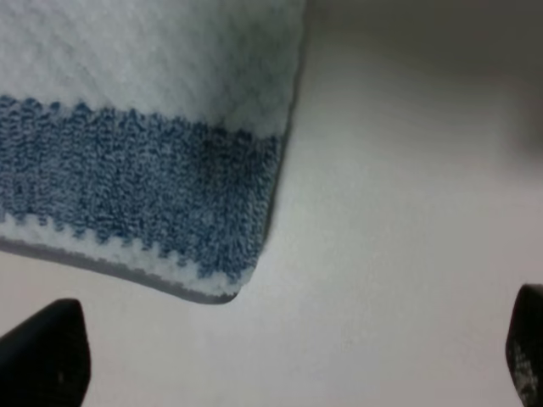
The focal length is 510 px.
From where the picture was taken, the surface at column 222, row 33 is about 16.8 centimetres away.
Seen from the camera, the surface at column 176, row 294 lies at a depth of 20.4 centimetres.
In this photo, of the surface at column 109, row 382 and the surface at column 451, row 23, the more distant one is the surface at column 109, row 382.
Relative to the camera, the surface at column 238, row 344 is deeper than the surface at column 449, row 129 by 4.0 centimetres.
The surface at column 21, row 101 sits 18.9 centimetres from the camera.
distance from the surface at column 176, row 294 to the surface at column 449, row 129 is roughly 11.8 centimetres
